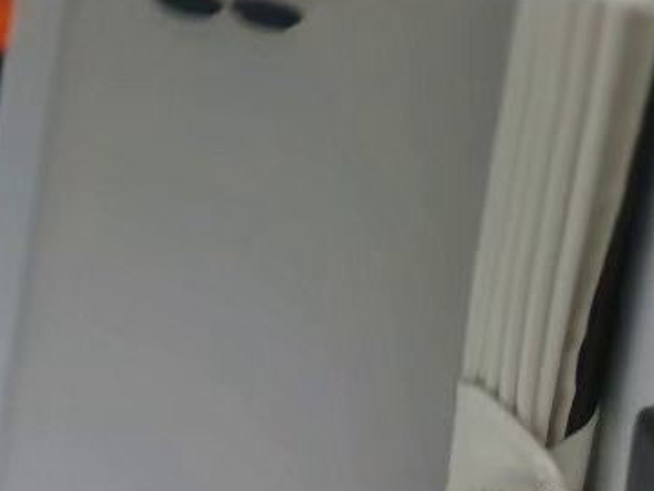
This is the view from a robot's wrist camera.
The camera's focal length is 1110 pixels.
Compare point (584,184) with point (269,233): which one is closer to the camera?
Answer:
point (584,184)
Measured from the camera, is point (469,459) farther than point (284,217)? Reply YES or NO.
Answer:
NO
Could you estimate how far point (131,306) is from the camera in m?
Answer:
1.43 m
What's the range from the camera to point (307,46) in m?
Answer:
1.40 m
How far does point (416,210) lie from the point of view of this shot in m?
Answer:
1.39 m
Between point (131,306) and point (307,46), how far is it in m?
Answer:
0.40 m
